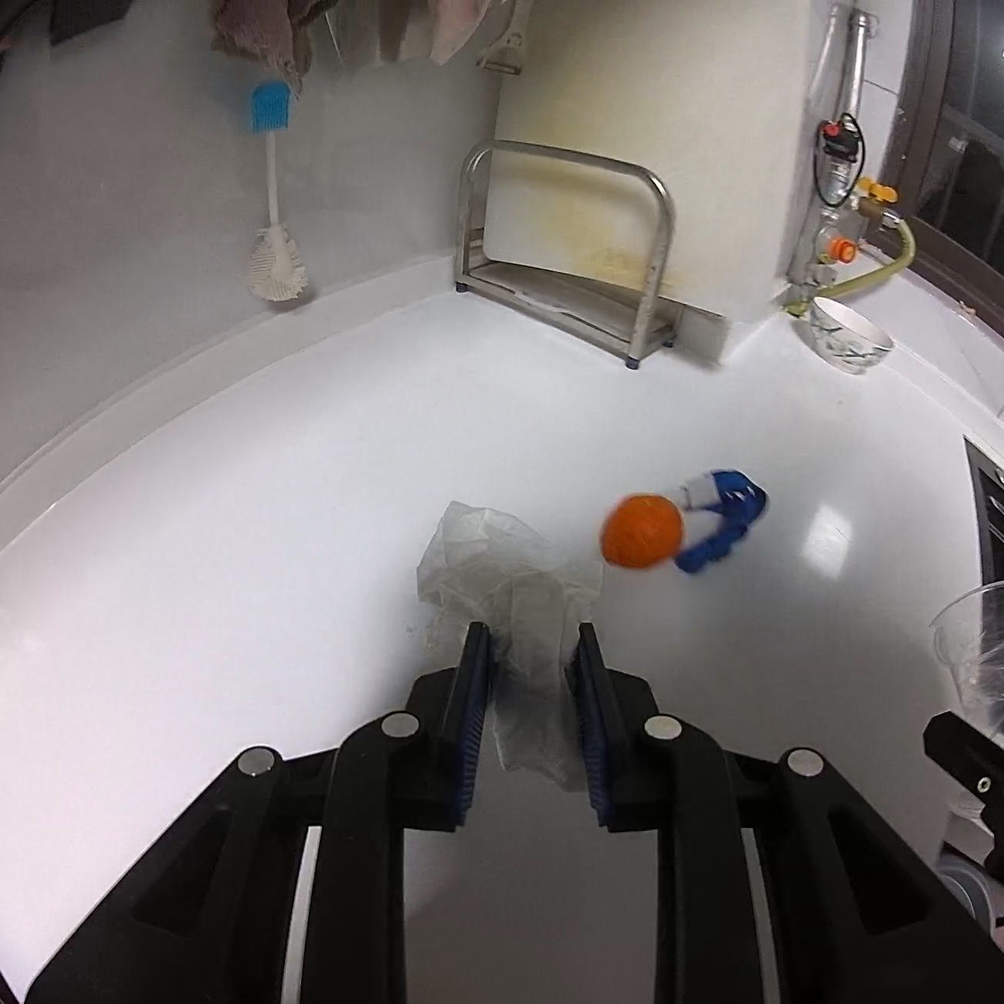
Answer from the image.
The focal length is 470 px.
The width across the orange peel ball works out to 0.045 m.
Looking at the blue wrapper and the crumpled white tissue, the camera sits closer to the crumpled white tissue.
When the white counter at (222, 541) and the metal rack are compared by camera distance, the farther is the metal rack.
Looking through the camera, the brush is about 0.270 m away.
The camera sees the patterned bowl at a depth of 0.418 m.
